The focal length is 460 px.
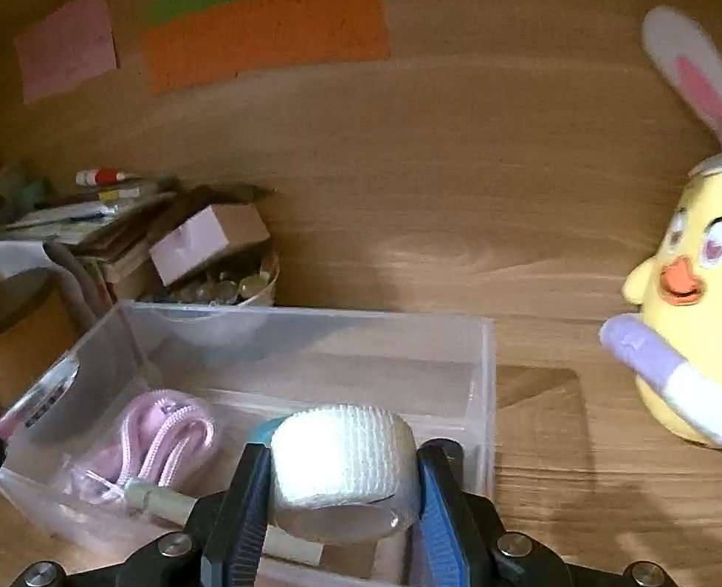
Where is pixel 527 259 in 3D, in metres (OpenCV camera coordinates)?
(0.132, -0.029, 0.347)

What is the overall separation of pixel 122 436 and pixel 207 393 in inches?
3.22

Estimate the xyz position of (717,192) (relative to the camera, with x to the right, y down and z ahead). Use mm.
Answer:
(201, -64, 195)

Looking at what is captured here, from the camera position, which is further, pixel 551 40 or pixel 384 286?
pixel 384 286

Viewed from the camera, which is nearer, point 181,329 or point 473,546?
point 473,546

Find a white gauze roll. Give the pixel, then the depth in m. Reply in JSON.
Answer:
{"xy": [344, 470], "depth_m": 0.096}

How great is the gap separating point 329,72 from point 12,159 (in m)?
0.399

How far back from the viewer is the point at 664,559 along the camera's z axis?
6.78 inches

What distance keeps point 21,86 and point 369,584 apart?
54.8 cm

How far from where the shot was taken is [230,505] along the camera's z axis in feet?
0.280

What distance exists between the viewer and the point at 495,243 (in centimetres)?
34.8

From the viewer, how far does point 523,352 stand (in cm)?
33.5

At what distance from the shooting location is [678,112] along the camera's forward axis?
0.823 ft

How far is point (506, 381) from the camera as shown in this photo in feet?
1.014

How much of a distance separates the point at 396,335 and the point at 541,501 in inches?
5.04

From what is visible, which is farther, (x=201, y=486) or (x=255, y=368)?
(x=255, y=368)

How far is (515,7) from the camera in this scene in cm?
25.4

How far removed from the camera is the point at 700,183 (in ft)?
0.696

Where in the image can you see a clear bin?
(465, 374)
